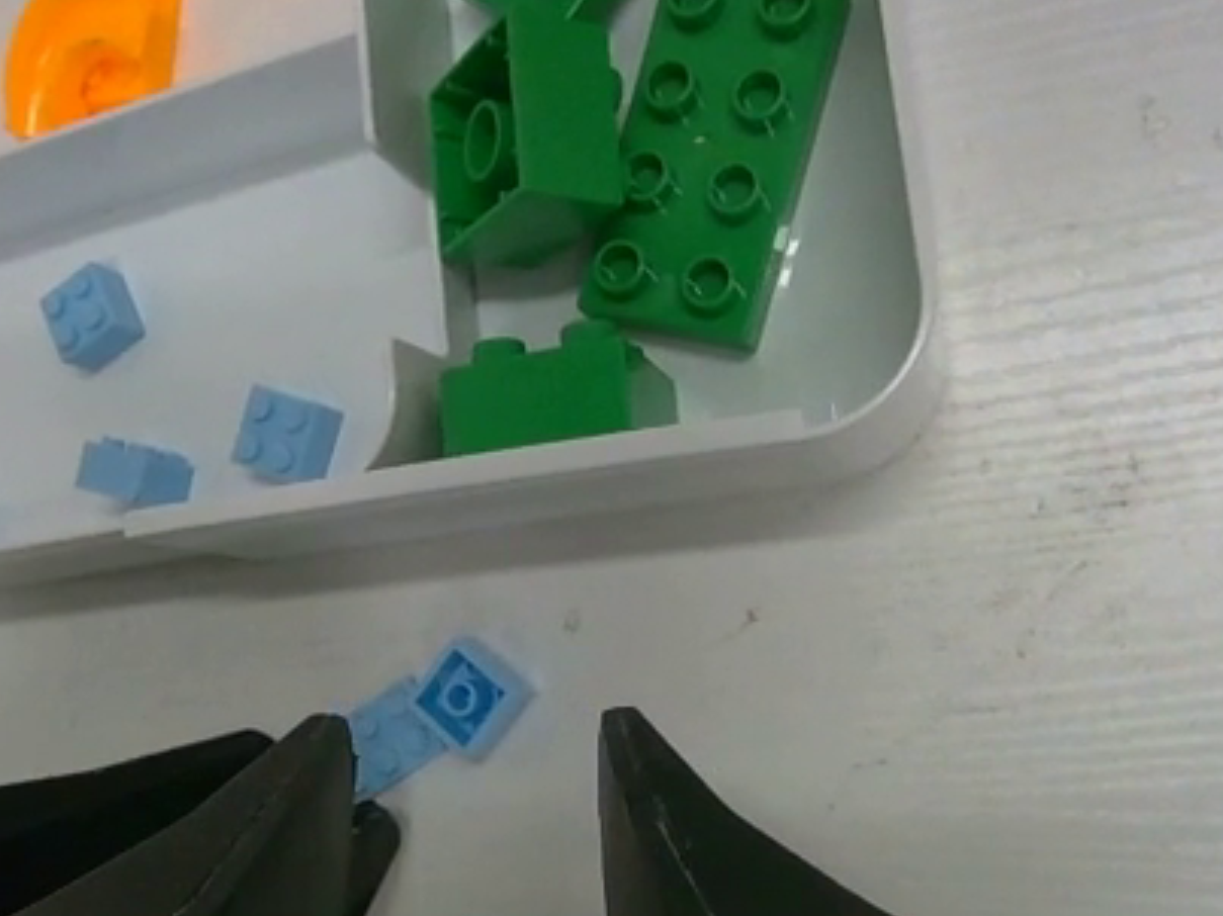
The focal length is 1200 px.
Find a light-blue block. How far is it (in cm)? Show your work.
Pixel: (289, 435)
Opposite edges: (239, 425), (332, 453)
Apparent span = √((332 − 239)² + (453 − 425)²) = 97 px
Real span ≈ 1.9 cm
Depth = focal length × real span / apparent span = 1200 × 1.9 / 97 = 23.5 cm
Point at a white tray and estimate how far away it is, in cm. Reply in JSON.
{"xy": [256, 201], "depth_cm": 24.6}
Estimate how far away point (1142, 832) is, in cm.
18.4
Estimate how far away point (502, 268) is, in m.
0.23
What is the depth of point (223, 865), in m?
0.10
